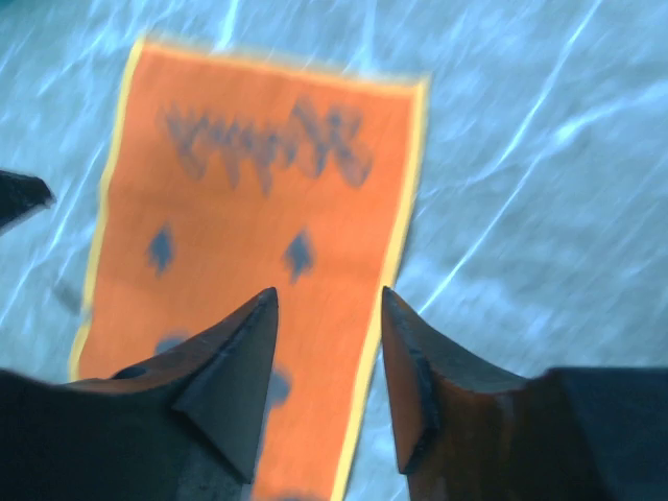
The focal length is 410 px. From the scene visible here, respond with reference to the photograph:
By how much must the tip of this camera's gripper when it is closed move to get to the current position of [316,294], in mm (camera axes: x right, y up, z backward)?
(-14, -17, -166)

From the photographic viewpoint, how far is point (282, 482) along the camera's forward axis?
0.327 m

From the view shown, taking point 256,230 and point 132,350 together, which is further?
point 132,350

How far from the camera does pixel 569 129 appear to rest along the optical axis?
281mm

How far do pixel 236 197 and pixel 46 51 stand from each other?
218 mm

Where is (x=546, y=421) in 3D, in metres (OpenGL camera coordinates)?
(0.017, -0.014, -0.034)

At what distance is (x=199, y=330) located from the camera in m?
0.334

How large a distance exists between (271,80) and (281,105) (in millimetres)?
21

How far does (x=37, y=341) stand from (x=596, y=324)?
1.508 ft

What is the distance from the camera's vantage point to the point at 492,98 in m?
0.289

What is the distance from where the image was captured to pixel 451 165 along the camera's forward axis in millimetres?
296

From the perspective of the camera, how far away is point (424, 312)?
0.304m

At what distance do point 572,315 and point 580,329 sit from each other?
0.036 ft

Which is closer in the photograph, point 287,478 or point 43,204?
point 43,204

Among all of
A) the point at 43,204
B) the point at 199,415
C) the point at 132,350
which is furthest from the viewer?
the point at 132,350

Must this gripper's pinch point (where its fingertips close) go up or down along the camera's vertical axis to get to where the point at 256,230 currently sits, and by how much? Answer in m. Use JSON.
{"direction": "up", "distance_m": 0.033}

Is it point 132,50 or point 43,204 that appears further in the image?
point 132,50

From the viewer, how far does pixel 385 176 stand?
0.303 m

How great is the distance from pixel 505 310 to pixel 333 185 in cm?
15.5

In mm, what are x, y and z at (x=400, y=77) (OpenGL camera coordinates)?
(43, 125, -300)

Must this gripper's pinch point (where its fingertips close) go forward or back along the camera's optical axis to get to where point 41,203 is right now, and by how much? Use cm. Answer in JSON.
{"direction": "forward", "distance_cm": 5.4}

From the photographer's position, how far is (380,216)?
0.304m

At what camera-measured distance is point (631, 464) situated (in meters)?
0.029

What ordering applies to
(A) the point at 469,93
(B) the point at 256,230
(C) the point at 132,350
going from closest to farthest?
(A) the point at 469,93, (B) the point at 256,230, (C) the point at 132,350

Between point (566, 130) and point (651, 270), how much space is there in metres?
0.111

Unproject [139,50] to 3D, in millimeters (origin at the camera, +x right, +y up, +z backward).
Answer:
(-167, 164, -335)

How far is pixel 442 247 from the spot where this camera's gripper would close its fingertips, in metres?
0.170
